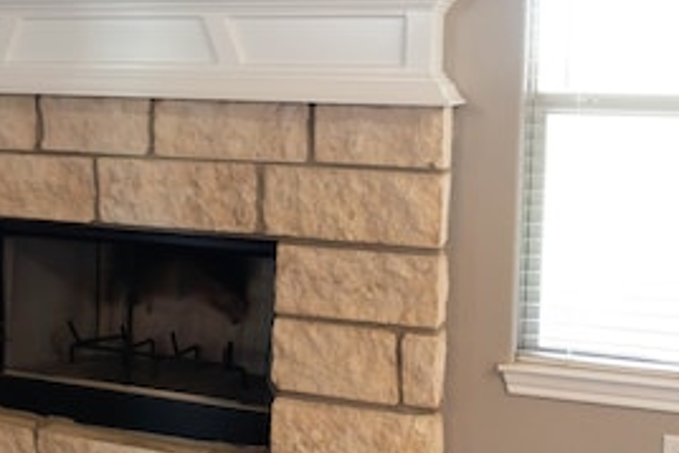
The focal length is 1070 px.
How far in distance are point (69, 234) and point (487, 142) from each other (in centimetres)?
137

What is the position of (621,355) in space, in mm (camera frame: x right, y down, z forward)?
(769, 352, 3134)

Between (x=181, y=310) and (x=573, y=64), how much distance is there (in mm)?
1526

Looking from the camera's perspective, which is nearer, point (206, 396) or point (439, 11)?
point (439, 11)

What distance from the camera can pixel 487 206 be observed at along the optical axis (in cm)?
313

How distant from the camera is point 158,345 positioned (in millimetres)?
3707

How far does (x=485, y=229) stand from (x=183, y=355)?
46.2 inches

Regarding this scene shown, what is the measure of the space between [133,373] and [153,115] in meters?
0.93

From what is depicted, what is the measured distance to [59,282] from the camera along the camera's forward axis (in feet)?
12.3

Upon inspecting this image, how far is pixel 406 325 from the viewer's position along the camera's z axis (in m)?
3.11

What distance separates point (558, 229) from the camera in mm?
3143

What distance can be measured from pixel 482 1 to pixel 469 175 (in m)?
0.49

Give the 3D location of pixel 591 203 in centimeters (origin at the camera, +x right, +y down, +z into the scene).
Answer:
(69, -7, 311)

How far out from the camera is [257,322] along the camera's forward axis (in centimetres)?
358

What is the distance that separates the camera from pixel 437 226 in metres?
3.04

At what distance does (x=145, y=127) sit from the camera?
3222 millimetres

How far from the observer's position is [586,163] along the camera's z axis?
310cm

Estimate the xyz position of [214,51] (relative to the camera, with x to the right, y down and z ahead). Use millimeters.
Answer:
(-364, -509, 3080)

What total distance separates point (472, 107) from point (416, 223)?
371mm
